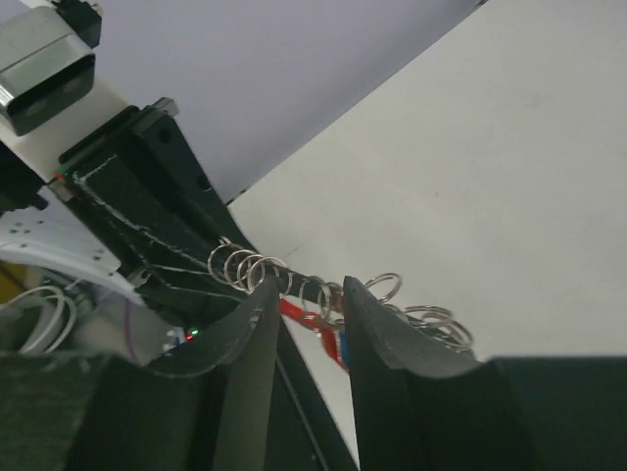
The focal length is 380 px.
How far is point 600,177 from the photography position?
428 mm

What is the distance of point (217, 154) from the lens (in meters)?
0.76

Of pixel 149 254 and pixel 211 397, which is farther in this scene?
pixel 149 254

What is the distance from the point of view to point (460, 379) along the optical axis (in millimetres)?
39

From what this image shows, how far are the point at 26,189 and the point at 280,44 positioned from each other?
0.53 metres

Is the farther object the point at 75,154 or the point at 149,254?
the point at 149,254

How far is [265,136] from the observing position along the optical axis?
2.548 feet

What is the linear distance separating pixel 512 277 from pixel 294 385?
281mm

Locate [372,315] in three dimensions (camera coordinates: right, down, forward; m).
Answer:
(0.016, 0.020, 0.103)

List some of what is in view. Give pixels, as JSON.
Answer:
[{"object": "rings", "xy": [246, 266]}, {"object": "red-and-blue key", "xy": [340, 345]}]

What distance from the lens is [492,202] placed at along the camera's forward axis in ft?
1.56

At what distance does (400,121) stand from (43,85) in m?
0.57

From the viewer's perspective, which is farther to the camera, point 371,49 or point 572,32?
point 371,49

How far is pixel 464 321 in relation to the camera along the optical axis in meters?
0.41

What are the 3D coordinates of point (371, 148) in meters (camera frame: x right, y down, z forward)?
(0.095, -0.153, 0.635)

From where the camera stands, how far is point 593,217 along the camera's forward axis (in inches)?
16.04

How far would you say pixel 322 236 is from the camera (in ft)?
1.90

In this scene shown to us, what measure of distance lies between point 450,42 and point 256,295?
0.74 metres
